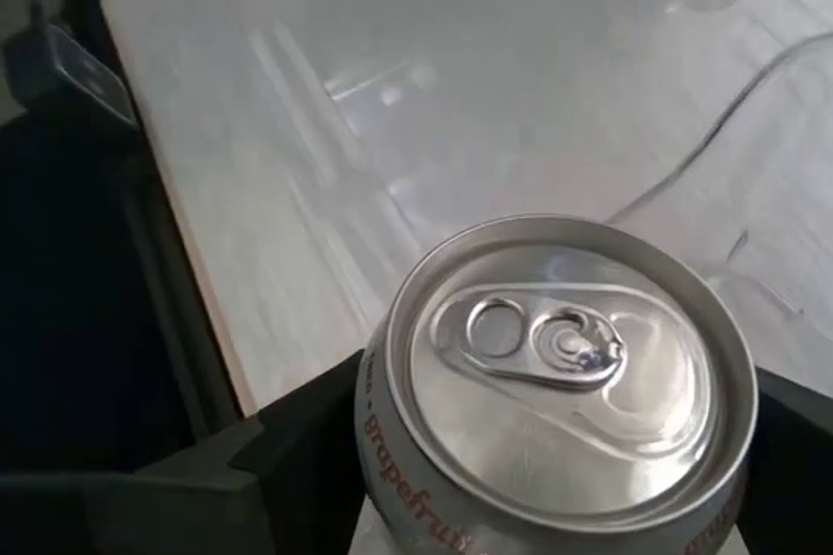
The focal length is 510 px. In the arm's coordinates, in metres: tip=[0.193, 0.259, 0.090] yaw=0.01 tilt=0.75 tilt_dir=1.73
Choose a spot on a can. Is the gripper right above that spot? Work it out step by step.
Can: at (557, 388)
Where the gripper would land: (540, 369)
Error right in the picture ≈ 0.004 m
Error up in the picture ≈ -0.010 m
Picture right, in the arm's axes = (cos(yaw), sin(yaw)) = (cos(0.01), sin(0.01)) = (1.000, 0.010)
Picture up, in the arm's axes = (-sin(yaw), cos(yaw)) = (-0.010, 1.000)
Move = error right · picture right + error up · picture up = 0.004 · (1.000, 0.010) + (-0.010) · (-0.010, 1.000) = (0.004, -0.010) m
New position = tip + move = (0.193, 0.259) + (0.004, -0.010) = (0.197, 0.249) m
Length of the move = √(0.004² + (-0.010)²) = 0.011 m
Lined up (within 0.02 m)? 0.011 < 0.02, so yes
